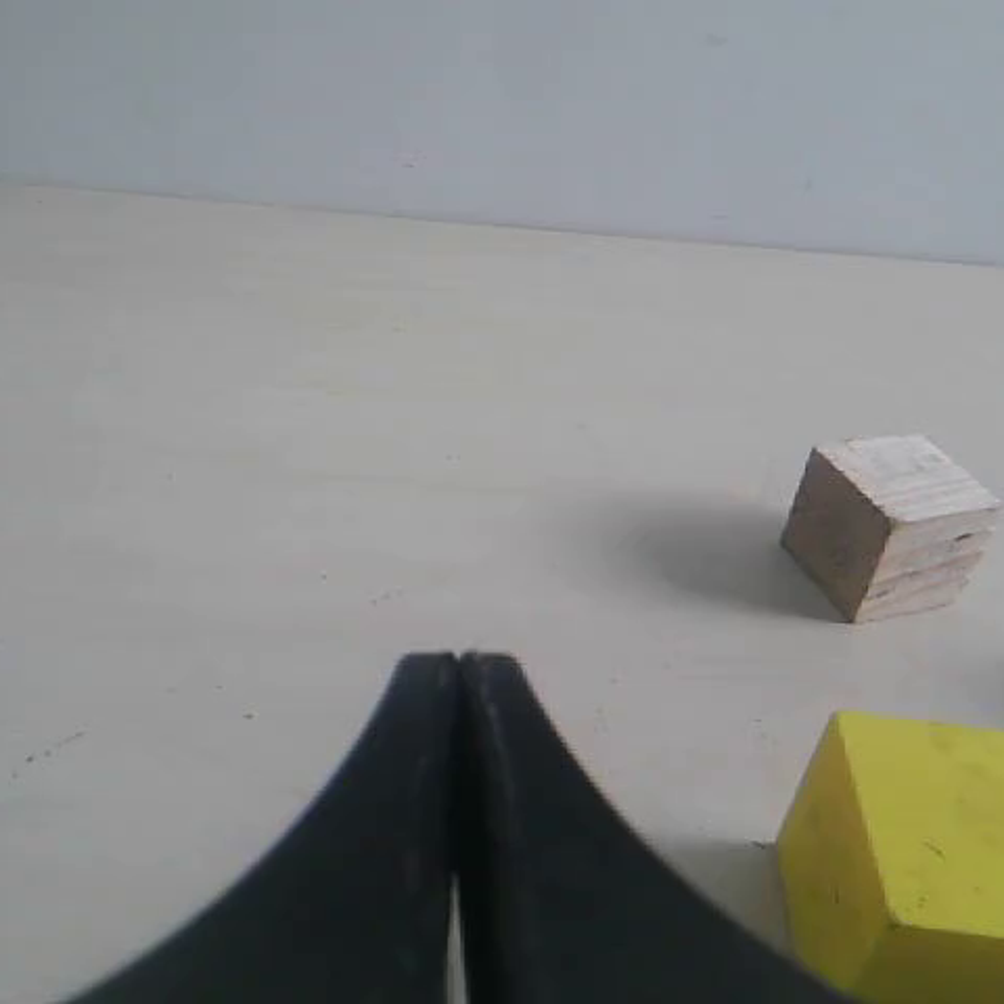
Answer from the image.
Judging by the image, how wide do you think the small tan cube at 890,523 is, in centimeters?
Approximately 7.5 cm

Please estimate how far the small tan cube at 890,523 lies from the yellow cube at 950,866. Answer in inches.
Approximately 5.9 in

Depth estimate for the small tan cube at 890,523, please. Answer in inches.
Approximately 14.3 in

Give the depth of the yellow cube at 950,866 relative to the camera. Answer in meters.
Approximately 0.238 m

